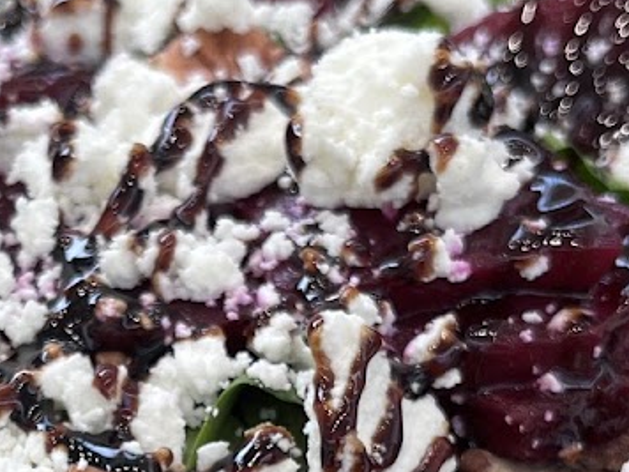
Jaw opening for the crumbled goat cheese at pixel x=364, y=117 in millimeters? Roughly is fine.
23
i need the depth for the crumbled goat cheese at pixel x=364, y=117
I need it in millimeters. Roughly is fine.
301
